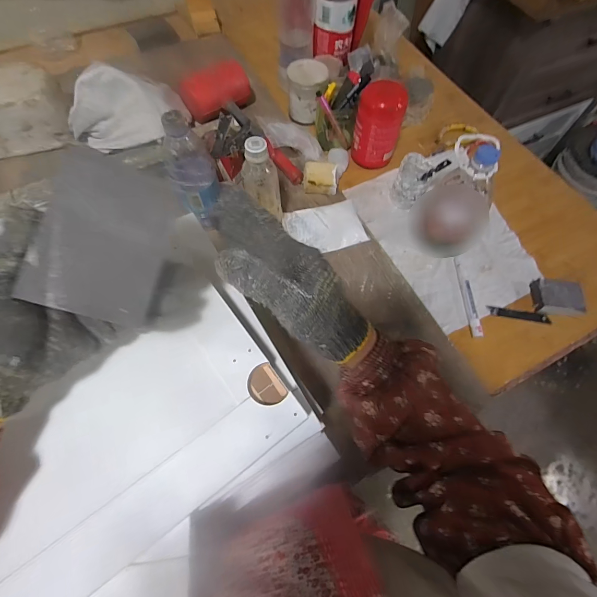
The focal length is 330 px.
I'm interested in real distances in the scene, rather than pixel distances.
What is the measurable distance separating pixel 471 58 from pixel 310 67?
34.73 inches

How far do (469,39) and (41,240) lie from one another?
60.07 inches

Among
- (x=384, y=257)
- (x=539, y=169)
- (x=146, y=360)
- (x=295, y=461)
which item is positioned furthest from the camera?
(x=539, y=169)

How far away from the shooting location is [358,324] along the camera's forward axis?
0.26 meters

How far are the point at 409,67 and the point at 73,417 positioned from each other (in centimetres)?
94.3

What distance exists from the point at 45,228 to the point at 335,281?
0.19 metres

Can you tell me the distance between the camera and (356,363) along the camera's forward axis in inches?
10.87

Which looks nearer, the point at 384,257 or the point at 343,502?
the point at 343,502

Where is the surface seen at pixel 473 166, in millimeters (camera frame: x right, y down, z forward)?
(255, -192, 482)

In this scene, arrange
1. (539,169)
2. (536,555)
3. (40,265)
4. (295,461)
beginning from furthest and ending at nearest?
(539,169) > (295,461) > (536,555) > (40,265)

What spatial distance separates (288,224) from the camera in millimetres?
586

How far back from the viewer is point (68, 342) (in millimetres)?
228

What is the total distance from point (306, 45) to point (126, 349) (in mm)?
726

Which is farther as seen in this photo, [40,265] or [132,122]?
[132,122]

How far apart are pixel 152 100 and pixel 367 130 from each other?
38.0 centimetres

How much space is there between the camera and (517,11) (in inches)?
39.44

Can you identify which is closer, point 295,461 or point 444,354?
point 295,461

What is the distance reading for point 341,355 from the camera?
0.27 metres

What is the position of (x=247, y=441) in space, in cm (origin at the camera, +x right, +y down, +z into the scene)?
(-3.9, 10.9, 25.2)

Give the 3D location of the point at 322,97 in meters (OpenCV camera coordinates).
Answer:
(0.044, -0.362, 0.599)

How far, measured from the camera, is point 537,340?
0.52 metres

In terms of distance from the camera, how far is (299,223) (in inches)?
23.25

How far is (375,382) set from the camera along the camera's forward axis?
0.28 meters
